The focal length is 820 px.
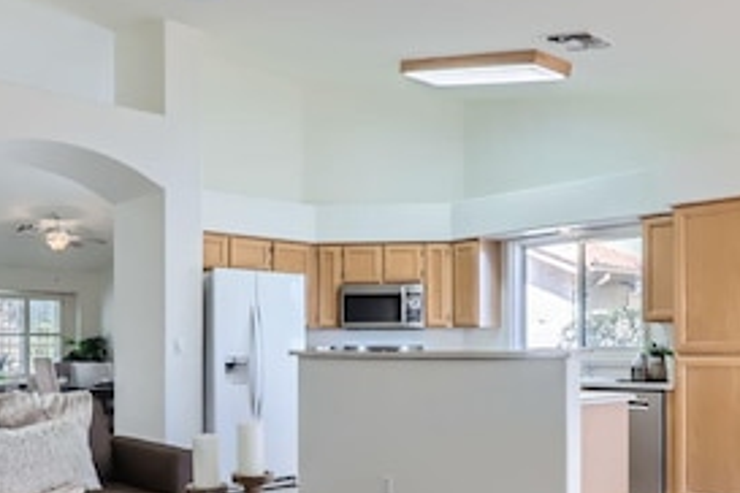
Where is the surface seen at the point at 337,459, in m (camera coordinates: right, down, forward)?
(-0.20, 1.30, 4.87)

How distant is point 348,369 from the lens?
489 cm

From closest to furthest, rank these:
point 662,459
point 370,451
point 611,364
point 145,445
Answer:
point 145,445
point 370,451
point 662,459
point 611,364

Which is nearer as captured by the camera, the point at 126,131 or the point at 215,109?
the point at 126,131

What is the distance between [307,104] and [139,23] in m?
2.16

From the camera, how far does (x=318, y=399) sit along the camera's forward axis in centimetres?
504

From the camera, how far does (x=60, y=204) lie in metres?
9.08

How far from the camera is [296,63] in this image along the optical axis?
629cm

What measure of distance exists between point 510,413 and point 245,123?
13.4 feet

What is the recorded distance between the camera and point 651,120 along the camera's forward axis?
655 centimetres

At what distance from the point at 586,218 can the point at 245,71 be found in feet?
10.3

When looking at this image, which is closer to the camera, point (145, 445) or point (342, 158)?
point (145, 445)

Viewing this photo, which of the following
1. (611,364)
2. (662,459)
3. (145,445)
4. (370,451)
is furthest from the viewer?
(611,364)

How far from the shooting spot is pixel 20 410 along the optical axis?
3620mm

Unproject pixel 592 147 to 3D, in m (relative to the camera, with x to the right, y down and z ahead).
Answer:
(1.78, -0.76, 6.89)

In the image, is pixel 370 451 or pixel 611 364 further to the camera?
pixel 611 364

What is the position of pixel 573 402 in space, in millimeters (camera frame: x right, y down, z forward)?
(957, 748, 3866)

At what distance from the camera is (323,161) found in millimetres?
7661

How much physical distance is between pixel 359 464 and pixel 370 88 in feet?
12.0

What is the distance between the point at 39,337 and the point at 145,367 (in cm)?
701

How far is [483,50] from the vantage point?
5474 millimetres

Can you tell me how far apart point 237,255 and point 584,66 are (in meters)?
2.99

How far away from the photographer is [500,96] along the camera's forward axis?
24.4 ft
